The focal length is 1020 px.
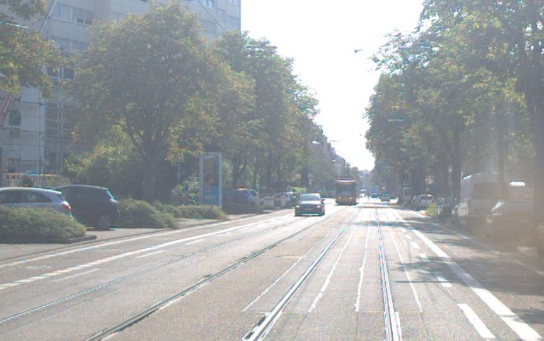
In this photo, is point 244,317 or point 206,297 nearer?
point 244,317

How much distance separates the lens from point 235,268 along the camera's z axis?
19789 millimetres

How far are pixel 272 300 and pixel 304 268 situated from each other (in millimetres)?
5850

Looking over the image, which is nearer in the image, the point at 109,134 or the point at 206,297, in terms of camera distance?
the point at 206,297

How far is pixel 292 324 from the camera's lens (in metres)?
11.5

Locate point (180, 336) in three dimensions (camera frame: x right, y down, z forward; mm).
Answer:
(-925, 1618, 10591)

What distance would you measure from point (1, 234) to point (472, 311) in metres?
18.7

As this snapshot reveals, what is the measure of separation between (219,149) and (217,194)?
2878mm

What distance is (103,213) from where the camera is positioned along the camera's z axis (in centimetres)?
3867

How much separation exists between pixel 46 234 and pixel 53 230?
25 centimetres

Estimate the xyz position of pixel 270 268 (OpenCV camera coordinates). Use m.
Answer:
(-0.03, 1.80, 19.83)

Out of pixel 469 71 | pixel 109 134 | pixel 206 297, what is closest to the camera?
pixel 206 297

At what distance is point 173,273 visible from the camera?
18.7 metres

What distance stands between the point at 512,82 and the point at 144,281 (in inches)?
806

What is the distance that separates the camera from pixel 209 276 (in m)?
18.3

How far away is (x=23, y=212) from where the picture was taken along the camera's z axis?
96.4 ft

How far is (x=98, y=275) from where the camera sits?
18.4 m

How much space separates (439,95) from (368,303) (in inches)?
1525

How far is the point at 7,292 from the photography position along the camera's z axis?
1548cm

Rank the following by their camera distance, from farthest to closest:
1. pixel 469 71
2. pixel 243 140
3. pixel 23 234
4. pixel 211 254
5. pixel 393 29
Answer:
pixel 243 140 > pixel 393 29 > pixel 469 71 > pixel 23 234 > pixel 211 254

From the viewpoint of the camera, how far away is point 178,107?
5498 cm

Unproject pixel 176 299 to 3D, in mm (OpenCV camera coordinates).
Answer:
(-1297, 1691, 14246)

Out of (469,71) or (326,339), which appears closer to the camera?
(326,339)
